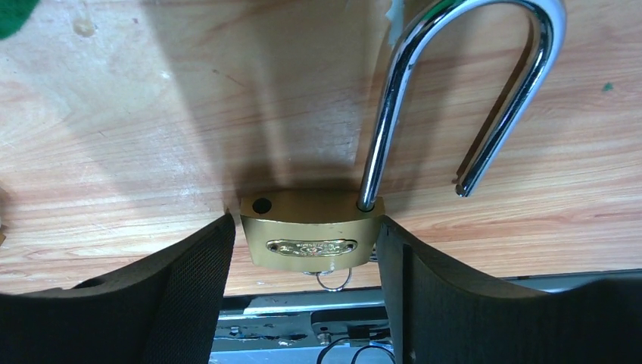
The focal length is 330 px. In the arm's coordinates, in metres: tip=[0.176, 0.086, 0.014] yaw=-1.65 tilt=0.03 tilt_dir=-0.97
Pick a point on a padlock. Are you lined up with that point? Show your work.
Padlock: at (310, 227)
Spot straight below the gripper: (304, 222)
Offset right in the image ≈ 0.003 m
Offset up in the image ≈ 0.016 m
Image right, in the arm's axes = (cos(yaw), sin(yaw)) = (cos(-1.65), sin(-1.65)) = (-0.079, -0.997)
Image up, in the arm's axes = (-sin(yaw), cos(yaw)) = (0.997, -0.079)
Move = offset right × image right + offset up × image up = 0.003 × (-0.079, -0.997) + 0.016 × (0.997, -0.079) = (0.016, -0.004) m
Goal = tip + move = (0.176, 0.086) + (0.016, -0.004) = (0.192, 0.082) m
Length of the move = √(0.016² + (-0.004)²) = 0.016 m
Lined up (within 0.02 m)? 0.016 < 0.02, so yes
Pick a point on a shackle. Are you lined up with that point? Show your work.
Shackle: at (529, 85)
Spot straight below the gripper: (304, 222)
Offset right in the image ≈ 0.067 m
Offset up in the image ≈ 0.073 m
Image right, in the arm's axes = (cos(yaw), sin(yaw)) = (cos(-1.65), sin(-1.65)) = (-0.079, -0.997)
Image up, in the arm's axes = (-sin(yaw), cos(yaw)) = (0.997, -0.079)
Move = offset right × image right + offset up × image up = 0.067 × (-0.079, -0.997) + 0.073 × (0.997, -0.079) = (0.067, -0.073) m
Goal = tip + move = (0.176, 0.086) + (0.067, -0.073) = (0.243, 0.013) m
Length of the move = √(0.067² + (-0.073)²) = 0.099 m
Lined up (within 0.02 m)? 0.099 ≥ 0.02, so no
